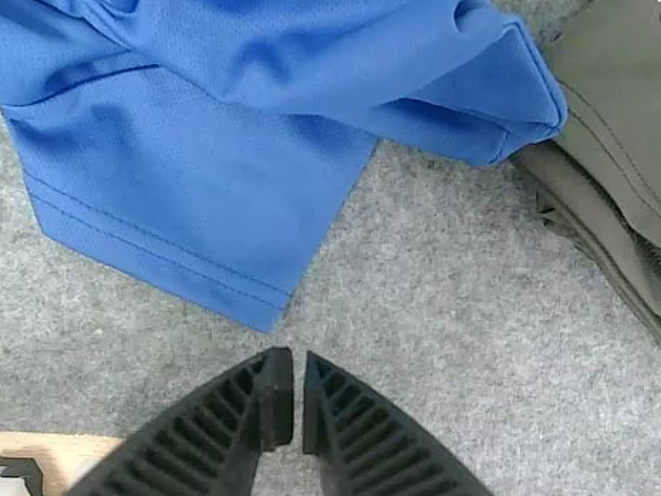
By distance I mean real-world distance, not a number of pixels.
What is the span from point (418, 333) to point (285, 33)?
0.413 ft

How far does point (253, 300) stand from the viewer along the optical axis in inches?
9.44

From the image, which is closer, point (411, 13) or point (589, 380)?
point (411, 13)

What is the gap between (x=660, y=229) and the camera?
237 mm

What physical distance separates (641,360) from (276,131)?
184mm

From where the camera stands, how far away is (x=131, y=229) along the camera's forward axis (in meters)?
0.226

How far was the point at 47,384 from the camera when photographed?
0.238m

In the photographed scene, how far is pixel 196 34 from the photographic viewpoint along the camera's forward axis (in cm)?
19.5

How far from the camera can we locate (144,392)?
0.243 m

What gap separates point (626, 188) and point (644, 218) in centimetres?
1.4

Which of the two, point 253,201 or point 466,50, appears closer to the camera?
point 466,50

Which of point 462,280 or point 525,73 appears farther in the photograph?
point 462,280

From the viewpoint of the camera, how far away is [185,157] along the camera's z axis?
22.6cm

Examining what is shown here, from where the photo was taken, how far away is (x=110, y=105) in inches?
8.61

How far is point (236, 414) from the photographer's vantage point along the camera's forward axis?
0.373 ft

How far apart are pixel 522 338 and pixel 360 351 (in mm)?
69

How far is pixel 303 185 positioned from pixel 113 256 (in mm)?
72

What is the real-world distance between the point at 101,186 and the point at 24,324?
0.196 feet

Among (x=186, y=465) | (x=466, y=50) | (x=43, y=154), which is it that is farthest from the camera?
(x=43, y=154)

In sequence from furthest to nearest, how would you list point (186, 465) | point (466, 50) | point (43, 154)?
1. point (43, 154)
2. point (466, 50)
3. point (186, 465)

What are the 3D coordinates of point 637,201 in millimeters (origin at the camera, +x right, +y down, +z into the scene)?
(111, -17, 233)

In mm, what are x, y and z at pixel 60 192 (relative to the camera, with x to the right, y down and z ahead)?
(-92, -19, 220)

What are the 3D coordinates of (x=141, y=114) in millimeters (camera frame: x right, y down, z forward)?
(-65, -46, 221)
